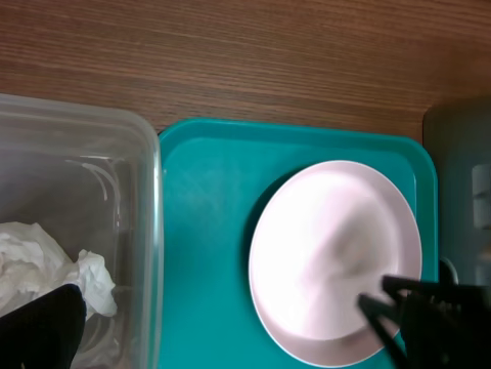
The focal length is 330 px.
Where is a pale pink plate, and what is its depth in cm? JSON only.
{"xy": [336, 239], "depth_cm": 32.5}
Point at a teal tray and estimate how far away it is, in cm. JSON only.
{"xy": [230, 159], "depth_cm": 29.7}
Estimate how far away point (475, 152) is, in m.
0.32
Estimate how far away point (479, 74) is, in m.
0.41
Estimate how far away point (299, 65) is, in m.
0.33
